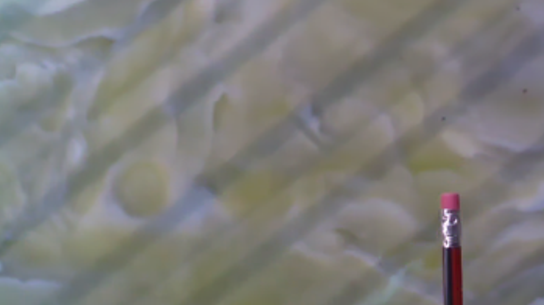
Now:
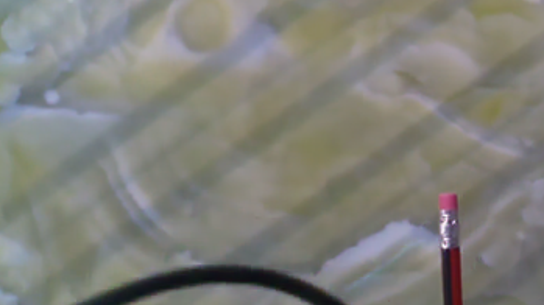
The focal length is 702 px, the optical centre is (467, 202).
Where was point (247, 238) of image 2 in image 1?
out of view
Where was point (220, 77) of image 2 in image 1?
[160, 240]
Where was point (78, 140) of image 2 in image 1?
out of view
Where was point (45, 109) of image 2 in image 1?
out of view
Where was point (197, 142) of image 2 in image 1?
out of view
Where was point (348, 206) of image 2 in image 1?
out of view
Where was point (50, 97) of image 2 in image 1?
out of view
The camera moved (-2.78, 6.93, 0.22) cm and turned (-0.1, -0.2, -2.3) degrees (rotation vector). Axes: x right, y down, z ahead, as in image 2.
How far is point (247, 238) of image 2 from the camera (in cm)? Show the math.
Same point in image 1: out of view, so can't triangulate
Estimated depth ≈ 32.5 cm
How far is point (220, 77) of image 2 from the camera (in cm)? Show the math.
Same point in image 1: (160, 240)
Lens distortion: small
With the camera's turn undone = (160, 240) rotated by (0.1, 0.2, 2.3) degrees = (162, 226)
Disparity in y = 226 − 77 = 149 px
Pixels from centre = 226 − 202 = 24 px
Depth = (focal length × move down − pixels from centre × move ahead) ÷ disparity = (702 × 6.93 − 24 × 0.22) ÷ 149 = (4864.86 − 5.28) ÷ 149 = 4859.58 ÷ 149 = 32.6 cm
